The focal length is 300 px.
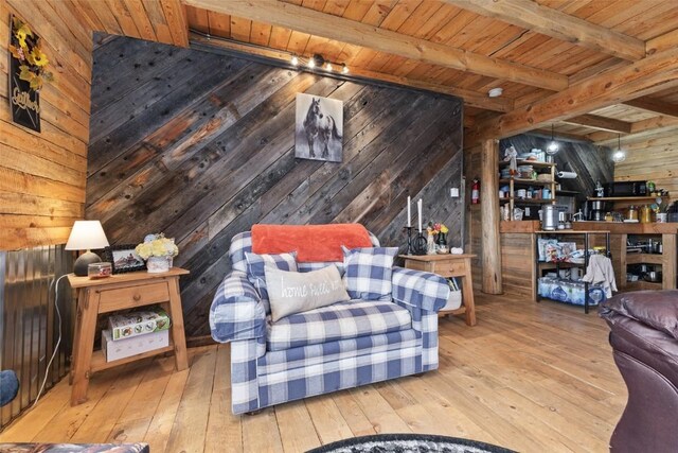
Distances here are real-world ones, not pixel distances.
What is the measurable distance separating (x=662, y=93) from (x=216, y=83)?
4.90 metres

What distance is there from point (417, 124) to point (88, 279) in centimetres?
301

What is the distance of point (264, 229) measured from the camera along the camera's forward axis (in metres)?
2.20

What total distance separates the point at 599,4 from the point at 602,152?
4.72m

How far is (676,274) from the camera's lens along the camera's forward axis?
3416 millimetres

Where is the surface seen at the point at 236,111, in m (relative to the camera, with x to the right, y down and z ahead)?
(-0.84, -0.94, 2.49)

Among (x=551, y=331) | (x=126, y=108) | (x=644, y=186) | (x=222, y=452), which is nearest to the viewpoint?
(x=222, y=452)

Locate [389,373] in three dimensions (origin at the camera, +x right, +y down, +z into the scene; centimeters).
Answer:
(29, 85, 174)

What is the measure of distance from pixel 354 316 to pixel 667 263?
4.07 m

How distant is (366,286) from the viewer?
2.07 metres

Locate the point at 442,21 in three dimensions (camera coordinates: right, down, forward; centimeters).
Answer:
(78, -154, 227)

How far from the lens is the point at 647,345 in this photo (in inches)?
33.8

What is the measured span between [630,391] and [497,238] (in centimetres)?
330

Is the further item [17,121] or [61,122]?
[61,122]

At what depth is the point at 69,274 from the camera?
6.13 ft

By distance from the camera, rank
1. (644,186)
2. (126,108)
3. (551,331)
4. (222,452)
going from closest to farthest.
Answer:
(222,452) < (126,108) < (551,331) < (644,186)

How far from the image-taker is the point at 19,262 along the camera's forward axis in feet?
4.87

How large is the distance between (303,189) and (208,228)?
2.79 feet

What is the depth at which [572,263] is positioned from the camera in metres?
3.62

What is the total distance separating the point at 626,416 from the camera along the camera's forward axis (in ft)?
3.26

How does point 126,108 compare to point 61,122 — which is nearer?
point 61,122

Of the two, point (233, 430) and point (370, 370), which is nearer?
point (233, 430)

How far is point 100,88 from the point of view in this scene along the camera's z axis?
2150 millimetres
